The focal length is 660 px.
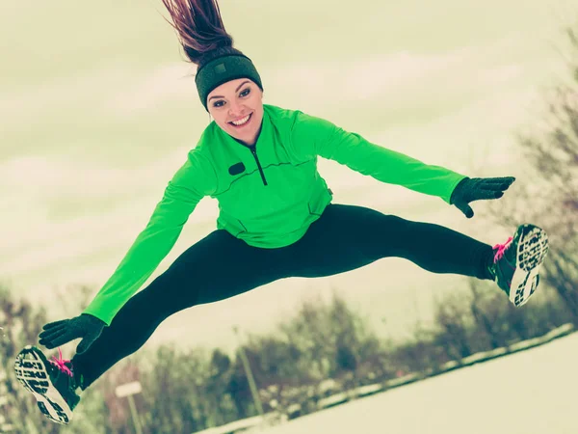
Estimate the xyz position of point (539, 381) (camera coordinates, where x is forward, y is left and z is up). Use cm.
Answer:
(805, -304, -199)

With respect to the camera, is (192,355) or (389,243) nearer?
(389,243)

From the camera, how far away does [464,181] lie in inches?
122

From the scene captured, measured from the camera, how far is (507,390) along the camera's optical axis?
8.16 metres

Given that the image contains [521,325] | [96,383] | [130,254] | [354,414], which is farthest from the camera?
[521,325]

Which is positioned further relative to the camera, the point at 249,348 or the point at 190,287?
the point at 249,348

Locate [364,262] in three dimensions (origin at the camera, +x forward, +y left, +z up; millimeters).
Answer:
(3674, -418, -253)

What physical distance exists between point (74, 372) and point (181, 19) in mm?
1935

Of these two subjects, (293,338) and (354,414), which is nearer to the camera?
(354,414)

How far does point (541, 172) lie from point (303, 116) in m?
17.5

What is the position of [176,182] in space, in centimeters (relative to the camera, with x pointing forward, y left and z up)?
(350, 59, 18)

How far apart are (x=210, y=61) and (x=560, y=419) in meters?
3.56

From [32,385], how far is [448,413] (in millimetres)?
5457

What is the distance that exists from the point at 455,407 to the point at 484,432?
8.81ft

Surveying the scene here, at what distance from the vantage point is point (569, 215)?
19984mm

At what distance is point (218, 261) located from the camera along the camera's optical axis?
3586mm

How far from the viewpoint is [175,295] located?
351 centimetres

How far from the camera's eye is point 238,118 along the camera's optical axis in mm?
3506

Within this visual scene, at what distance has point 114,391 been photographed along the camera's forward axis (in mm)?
24188

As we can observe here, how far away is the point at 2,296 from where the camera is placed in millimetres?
20188

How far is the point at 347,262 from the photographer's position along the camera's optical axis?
12.0 ft

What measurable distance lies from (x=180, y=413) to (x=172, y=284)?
27.8 m

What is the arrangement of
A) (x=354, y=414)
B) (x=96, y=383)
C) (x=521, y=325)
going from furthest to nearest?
(x=521, y=325)
(x=96, y=383)
(x=354, y=414)
